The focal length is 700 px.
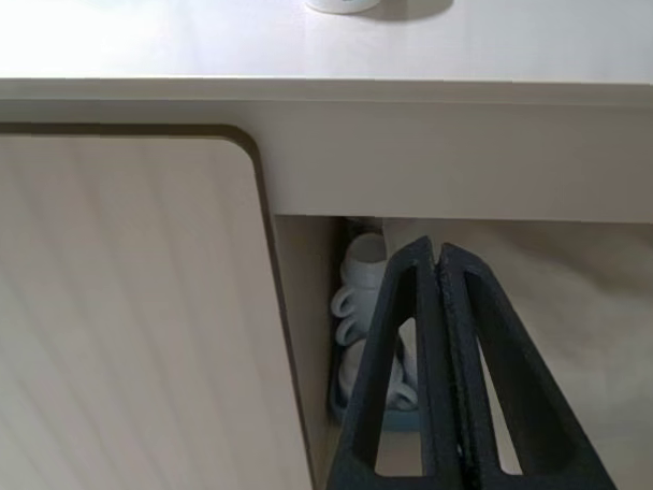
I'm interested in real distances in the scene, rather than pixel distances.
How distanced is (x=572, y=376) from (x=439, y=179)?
0.35m

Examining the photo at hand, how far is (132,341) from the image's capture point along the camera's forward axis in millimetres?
580

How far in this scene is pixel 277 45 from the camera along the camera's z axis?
1.458ft

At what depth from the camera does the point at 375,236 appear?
0.78m

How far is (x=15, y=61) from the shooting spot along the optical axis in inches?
17.62

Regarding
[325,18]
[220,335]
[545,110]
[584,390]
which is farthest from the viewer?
[584,390]

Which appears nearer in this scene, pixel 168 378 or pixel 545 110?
pixel 545 110

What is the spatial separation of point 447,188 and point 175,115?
0.577 ft

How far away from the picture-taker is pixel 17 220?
0.51 m

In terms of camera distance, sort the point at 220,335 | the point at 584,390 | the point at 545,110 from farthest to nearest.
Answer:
the point at 584,390 → the point at 220,335 → the point at 545,110

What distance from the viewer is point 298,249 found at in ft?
1.91

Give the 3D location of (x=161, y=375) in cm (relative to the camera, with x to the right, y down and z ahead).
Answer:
(-14.0, 11.2, 60.7)

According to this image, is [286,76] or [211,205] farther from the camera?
[211,205]

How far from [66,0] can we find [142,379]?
0.30 meters

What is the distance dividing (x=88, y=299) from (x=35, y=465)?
0.29 meters

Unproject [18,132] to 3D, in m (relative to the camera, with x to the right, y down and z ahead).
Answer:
(-0.191, -0.070, 0.458)

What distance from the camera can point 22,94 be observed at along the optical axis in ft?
1.45

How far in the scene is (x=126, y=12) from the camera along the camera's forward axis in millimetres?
495

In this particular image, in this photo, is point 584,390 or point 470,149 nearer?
point 470,149

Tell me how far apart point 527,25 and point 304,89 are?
152 mm

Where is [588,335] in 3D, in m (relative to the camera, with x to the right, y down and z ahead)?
(0.266, 0.091, 0.691)

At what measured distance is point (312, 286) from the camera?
66.5 centimetres

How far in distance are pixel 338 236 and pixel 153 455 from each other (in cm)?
30.7
